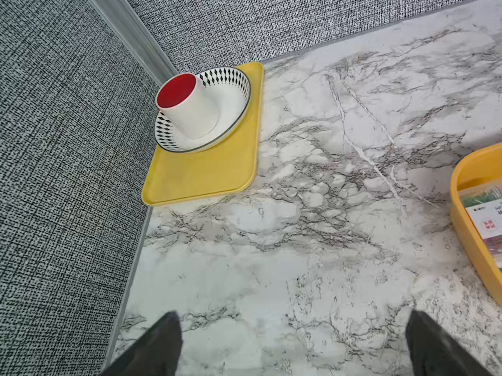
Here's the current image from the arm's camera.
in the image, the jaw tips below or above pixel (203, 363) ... above
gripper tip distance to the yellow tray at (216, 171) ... 373 mm
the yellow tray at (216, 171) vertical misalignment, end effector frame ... 104 mm down
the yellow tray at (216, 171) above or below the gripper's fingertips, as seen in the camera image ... above
